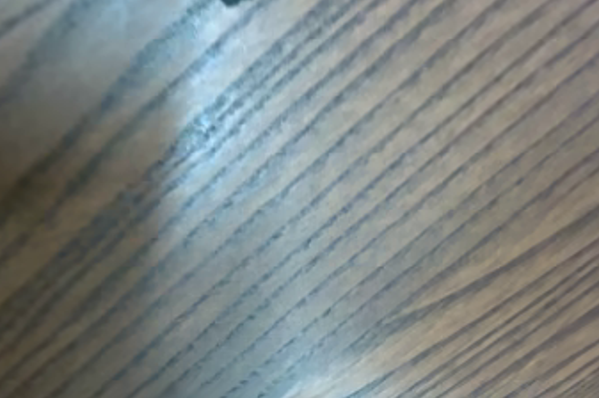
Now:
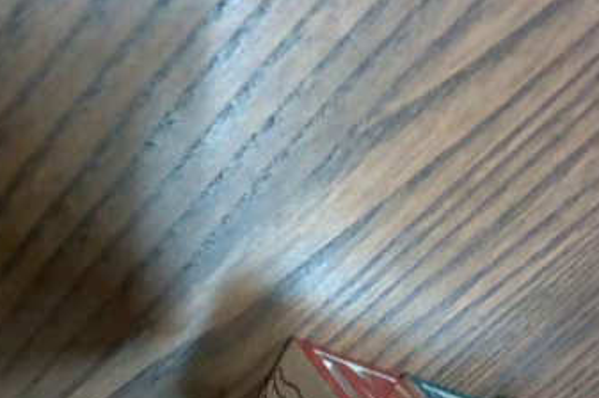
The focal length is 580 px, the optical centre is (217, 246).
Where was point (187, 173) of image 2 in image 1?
[272, 336]
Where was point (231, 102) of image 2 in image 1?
[306, 297]
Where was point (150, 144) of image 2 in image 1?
[251, 317]
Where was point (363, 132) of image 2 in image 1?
[386, 324]
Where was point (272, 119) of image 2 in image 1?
[329, 310]
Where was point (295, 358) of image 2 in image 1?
out of view
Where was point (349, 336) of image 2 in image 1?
out of view
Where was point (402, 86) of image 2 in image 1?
[414, 299]
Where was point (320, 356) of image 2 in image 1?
out of view
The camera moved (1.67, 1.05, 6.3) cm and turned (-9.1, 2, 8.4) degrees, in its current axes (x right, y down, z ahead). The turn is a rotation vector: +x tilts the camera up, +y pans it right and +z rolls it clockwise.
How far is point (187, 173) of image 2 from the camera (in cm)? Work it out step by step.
In image 1: (272, 336)
Lens distortion: small
Without the rotation = (272, 336) rotated by (9.1, -2, -8.4) degrees = (257, 236)
Shift in x = 257 − 187 = 70 px
Pixels from centre = 257 − 217 = 40 px
Depth = (focal length × move right − pixels from centre × move ahead) / shift = (580 × 1.67 − 40 × 6.3) / 70 = (968.6 − 252) / 70 = 716.6 / 70 = 10.2 cm
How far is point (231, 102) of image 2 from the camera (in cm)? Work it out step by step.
In image 1: (306, 297)
Lens distortion: small
Without the rotation = (306, 297) rotated by (9.1, -2, -8.4) degrees = (285, 193)
Shift in y = 193 − 102 = 91 px
Pixels from centre = 193 − 246 = -53 px
Depth = (focal length × move down − pixels from centre × move ahead) / shift = (580 × 1.05 − (-53) × 6.3) / 91 = (609 − (-333.9)) / 91 = 942.9 / 91 = 10.4 cm
